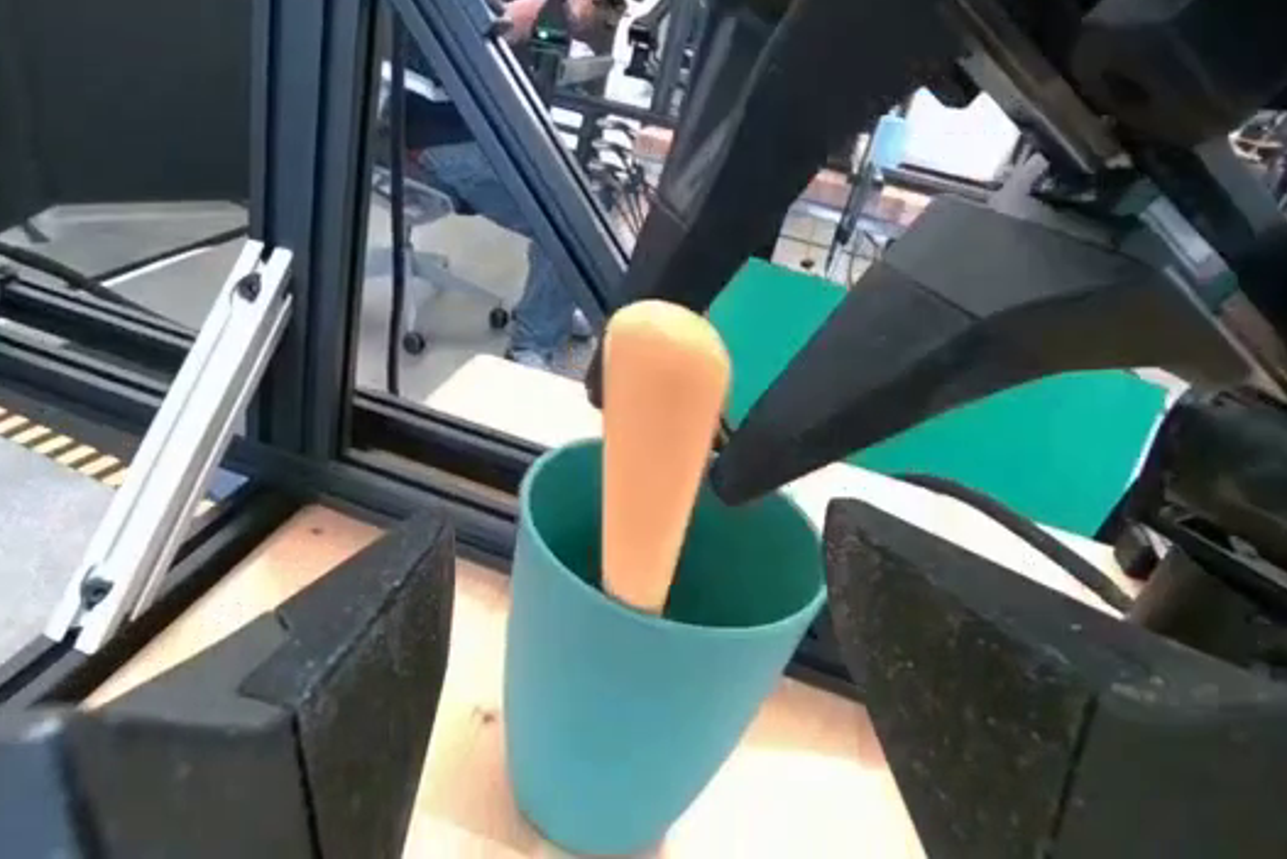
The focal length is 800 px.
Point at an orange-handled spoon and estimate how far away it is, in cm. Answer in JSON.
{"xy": [654, 478], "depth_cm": 13.7}
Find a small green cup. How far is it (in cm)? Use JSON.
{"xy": [644, 639], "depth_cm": 17.3}
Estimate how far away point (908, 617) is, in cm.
8.1
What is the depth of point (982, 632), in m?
0.070
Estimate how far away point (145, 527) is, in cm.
27.2
